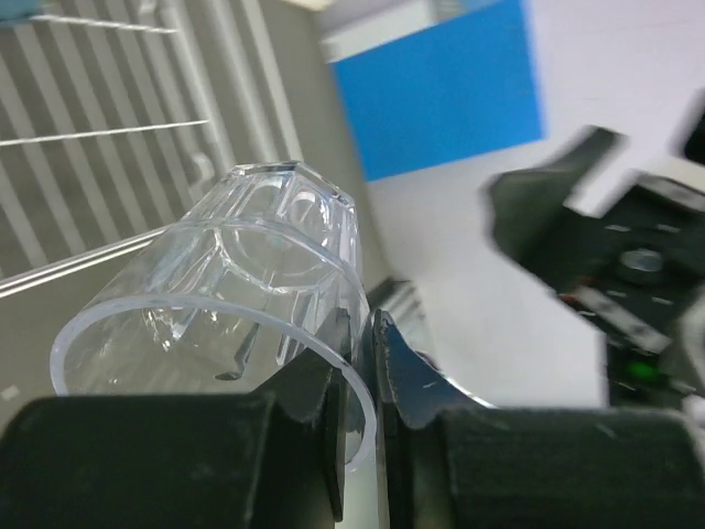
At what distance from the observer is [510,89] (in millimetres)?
612

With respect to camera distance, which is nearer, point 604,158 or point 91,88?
point 604,158

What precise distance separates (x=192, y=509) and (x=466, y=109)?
2.249 ft

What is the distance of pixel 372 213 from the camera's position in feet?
2.475

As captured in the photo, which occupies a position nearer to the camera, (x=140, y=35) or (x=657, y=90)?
(x=140, y=35)

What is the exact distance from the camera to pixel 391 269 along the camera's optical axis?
32.19 inches

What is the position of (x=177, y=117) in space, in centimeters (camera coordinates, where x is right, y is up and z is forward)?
(-18.7, 15.3, 44.4)

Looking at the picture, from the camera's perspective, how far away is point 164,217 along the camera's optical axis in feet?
1.362

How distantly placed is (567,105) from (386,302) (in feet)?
1.344

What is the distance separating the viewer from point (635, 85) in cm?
56.6

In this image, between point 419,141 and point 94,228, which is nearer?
point 94,228

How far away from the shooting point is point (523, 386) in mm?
799

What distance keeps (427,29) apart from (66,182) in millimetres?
521

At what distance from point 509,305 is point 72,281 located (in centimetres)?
64.3

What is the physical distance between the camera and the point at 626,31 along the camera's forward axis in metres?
0.550

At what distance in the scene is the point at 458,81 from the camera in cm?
63.4

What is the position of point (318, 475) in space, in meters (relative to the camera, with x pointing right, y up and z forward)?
(-0.006, -0.034, 0.070)
